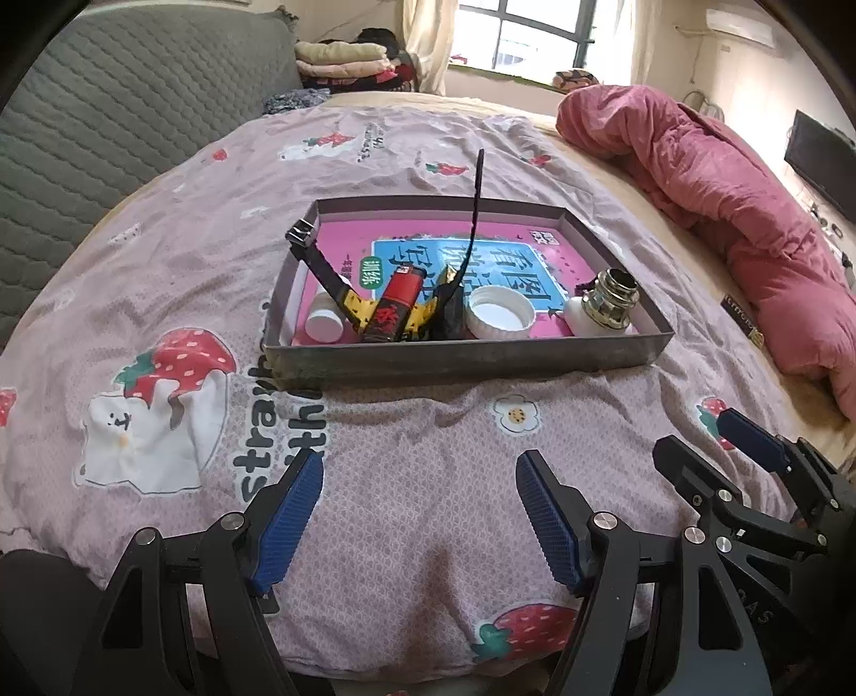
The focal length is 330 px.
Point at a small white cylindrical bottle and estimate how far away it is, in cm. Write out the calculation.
Location: (323, 324)
Edges: (308, 312), (344, 324)
Span in pixels = sqrt((344 - 308)^2 + (324 - 312)^2) = 38 px
Actual span: about 2.5 cm
Depth = focal length * actual span / span in pixels = 330 * 2.5 / 38 = 21.7 cm
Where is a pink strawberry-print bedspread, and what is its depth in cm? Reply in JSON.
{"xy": [402, 466], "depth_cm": 18.2}
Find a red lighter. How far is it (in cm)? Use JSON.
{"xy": [396, 302], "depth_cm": 21.0}
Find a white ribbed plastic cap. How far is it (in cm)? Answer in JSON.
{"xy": [498, 312], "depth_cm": 24.3}
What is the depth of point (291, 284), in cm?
24.1
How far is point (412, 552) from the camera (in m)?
0.151
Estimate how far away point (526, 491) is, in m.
0.108
